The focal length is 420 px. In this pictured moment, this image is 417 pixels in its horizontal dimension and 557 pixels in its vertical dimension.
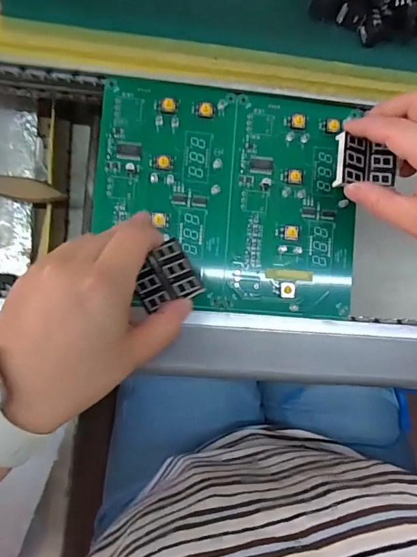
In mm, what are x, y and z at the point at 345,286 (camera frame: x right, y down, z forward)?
(108, 6, 333)

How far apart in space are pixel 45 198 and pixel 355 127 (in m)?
0.255

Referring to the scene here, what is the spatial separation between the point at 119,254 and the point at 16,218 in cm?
22.1

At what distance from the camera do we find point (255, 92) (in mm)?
331

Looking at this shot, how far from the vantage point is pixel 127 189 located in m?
0.319

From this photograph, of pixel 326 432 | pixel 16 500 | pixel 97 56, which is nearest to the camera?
pixel 97 56

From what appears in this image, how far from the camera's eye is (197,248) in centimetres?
32.1

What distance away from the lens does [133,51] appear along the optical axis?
313 millimetres

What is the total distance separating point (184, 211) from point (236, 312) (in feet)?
0.282

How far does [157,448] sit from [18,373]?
0.880ft

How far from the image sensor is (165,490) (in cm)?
31.5

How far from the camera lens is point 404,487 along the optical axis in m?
0.272

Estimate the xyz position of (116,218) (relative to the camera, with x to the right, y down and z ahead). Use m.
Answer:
(-0.069, -0.044, 0.315)

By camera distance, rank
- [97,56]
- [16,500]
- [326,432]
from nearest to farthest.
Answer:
[97,56]
[16,500]
[326,432]

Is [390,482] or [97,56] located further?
[97,56]

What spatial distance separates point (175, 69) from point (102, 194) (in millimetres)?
108

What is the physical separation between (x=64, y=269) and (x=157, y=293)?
6.6cm

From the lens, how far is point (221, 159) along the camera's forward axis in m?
0.326

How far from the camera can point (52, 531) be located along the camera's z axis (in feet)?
1.633

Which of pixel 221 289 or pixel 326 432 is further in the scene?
pixel 326 432

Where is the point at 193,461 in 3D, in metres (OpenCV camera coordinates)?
(-0.012, 0.151, 0.348)

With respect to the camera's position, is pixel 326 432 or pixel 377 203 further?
pixel 326 432

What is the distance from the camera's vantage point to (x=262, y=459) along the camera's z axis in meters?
0.341
